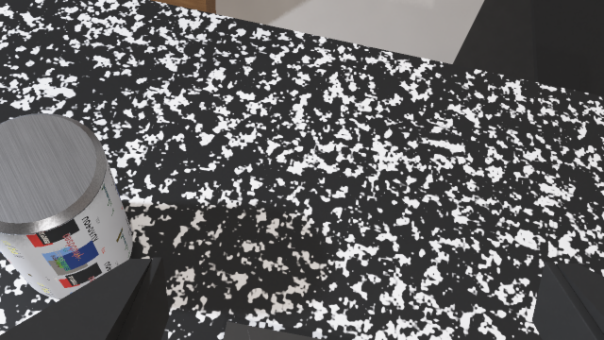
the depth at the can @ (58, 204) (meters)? Around 0.288 m.
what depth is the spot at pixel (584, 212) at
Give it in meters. Roughly 0.452 m.
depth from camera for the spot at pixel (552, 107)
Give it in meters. Estimated at 0.506 m.
